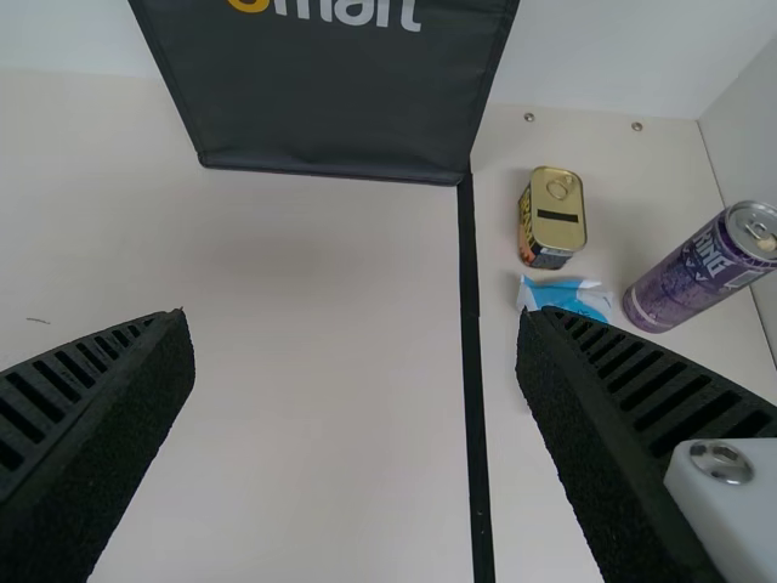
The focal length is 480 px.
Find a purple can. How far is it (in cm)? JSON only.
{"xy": [732, 252], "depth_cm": 35.3}
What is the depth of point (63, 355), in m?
0.088
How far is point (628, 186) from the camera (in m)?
0.558
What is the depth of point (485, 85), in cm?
41.8
